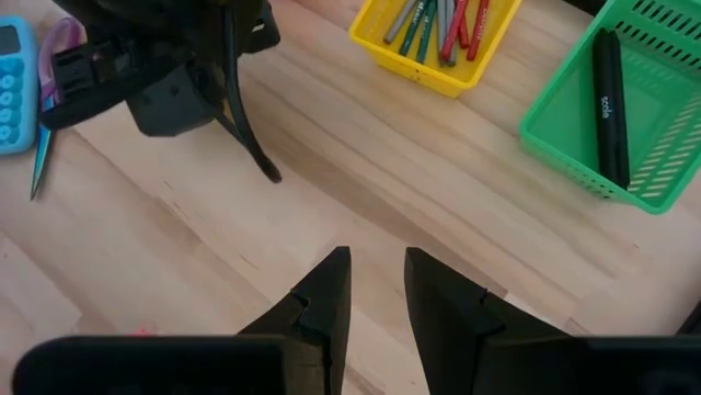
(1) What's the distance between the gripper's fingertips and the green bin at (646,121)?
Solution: Something like 32.1 cm.
